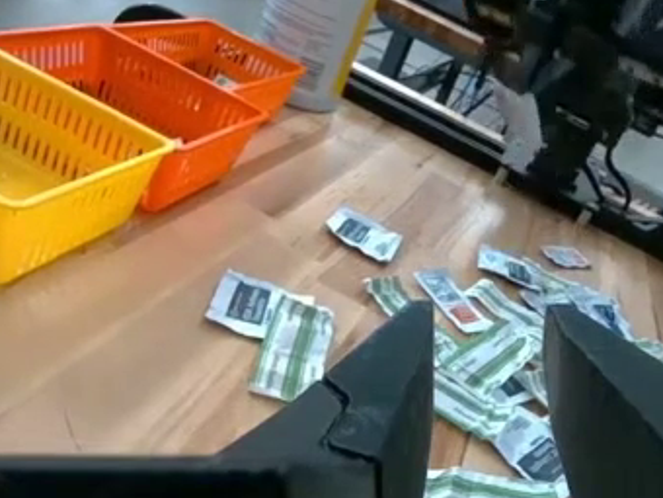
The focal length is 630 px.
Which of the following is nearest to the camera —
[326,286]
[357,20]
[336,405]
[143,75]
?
[336,405]

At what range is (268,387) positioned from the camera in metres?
0.323

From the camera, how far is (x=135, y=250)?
0.385 m

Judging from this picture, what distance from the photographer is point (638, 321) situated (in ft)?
1.744

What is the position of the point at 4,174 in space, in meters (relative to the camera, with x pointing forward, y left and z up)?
(0.403, 0.188, 0.044)

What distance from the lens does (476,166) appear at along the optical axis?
73.9 cm

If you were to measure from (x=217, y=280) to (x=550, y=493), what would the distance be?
0.221 meters

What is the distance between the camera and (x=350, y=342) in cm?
37.7

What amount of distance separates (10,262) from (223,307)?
0.337 feet

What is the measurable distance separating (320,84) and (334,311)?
353 millimetres

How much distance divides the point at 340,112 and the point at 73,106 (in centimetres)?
38.2

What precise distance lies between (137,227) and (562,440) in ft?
1.151

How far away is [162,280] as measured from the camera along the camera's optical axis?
371 millimetres

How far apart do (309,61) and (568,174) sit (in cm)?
32.2

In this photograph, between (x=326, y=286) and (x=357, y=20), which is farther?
(x=357, y=20)

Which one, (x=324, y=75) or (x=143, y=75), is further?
(x=324, y=75)

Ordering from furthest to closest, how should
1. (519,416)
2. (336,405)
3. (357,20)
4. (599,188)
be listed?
1. (599,188)
2. (357,20)
3. (519,416)
4. (336,405)

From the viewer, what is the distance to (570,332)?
88 mm

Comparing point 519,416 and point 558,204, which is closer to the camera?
point 519,416

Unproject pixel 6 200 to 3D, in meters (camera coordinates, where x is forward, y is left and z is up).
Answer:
(0.291, 0.135, 0.021)

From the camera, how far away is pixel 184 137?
19.68 inches

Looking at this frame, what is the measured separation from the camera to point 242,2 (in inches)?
179.49

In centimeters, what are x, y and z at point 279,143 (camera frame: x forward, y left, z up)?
(58.9, 4.5, 9.6)
